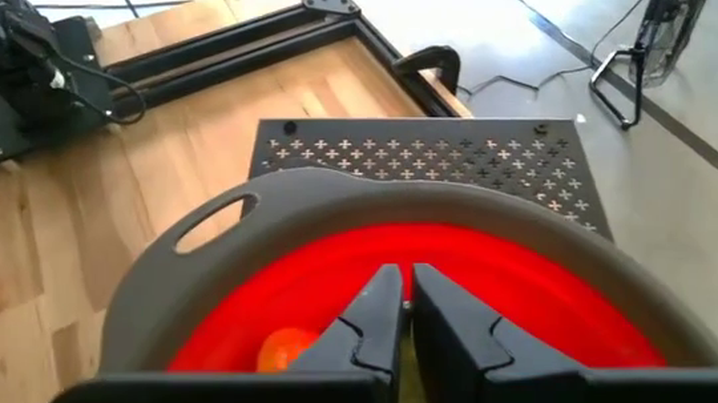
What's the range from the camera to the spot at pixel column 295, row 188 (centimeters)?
16.7
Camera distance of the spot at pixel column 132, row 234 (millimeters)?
408
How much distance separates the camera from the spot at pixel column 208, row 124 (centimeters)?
48.4
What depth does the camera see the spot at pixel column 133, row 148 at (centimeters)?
46.7
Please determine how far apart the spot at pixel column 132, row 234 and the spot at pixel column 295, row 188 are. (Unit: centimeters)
30.9
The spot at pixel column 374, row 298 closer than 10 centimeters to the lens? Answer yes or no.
Yes
